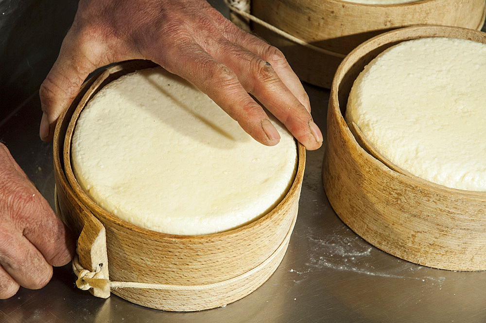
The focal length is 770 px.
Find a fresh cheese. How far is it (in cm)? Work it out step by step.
Pixel: (176, 157)
Endpoints: (75, 128), (287, 190)
Apparent size = √((287 − 75)² + (190 − 128)²) = 221 px
True size ≈ 17.4 cm
Depth = focal length × true size ÷ apparent size = 770 × 17.4 ÷ 221 = 60.6 cm
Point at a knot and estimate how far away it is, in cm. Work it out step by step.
Pixel: (91, 278)
Endpoints: (72, 265), (109, 292)
Apparent size = √((109 − 72)² + (292 − 265)²) = 46 px
True size ≈ 3.6 cm
Depth = focal length × true size ÷ apparent size = 770 × 3.6 ÷ 46 = 60.3 cm
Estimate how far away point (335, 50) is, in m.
0.789
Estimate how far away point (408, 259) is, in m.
0.667
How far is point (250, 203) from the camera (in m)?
0.579
